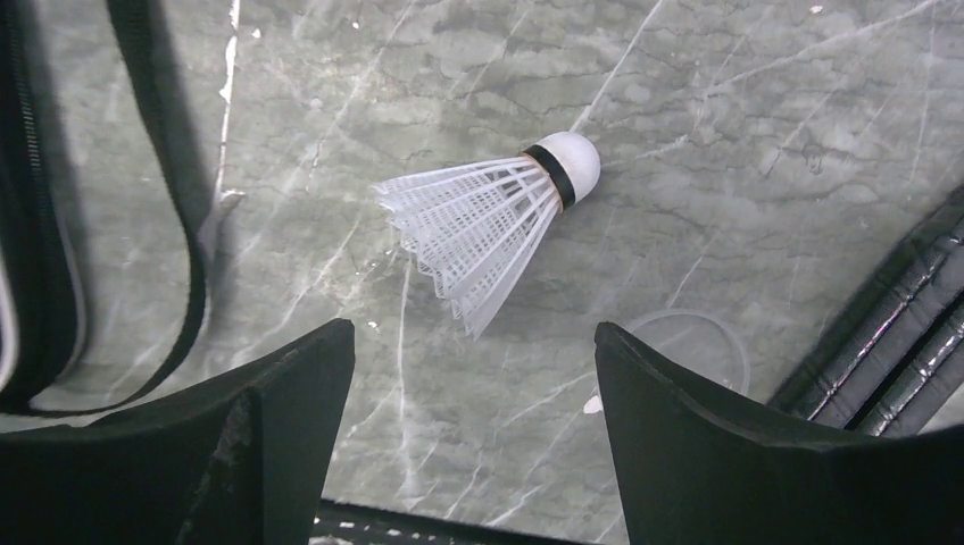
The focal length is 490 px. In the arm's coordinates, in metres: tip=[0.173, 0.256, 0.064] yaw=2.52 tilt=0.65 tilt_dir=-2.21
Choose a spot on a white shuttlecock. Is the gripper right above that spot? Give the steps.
White shuttlecock: pixel (473, 210)
Going straight down, the gripper lands at: (475, 284)
Gap right in the picture: about -0.001 m
Gap up in the picture: about 0.032 m
Picture right, in the arm's axes = (cos(yaw), sin(yaw)) = (cos(2.52), sin(2.52)) = (-0.813, 0.582)
Picture up, in the arm's axes = (-sin(yaw), cos(yaw)) = (-0.582, -0.813)
Move = gap right * picture right + gap up * picture up = -0.001 * (-0.813, 0.582) + 0.032 * (-0.582, -0.813) = (-0.018, -0.027) m
New position = tip + move = (0.173, 0.256) + (-0.018, -0.027) = (0.155, 0.229) m
Distance to move = sqrt((-0.018)^2 + (-0.027)^2) = 0.032 m
Lined up (within 0.02 m)? 0.032 >= 0.02, so no
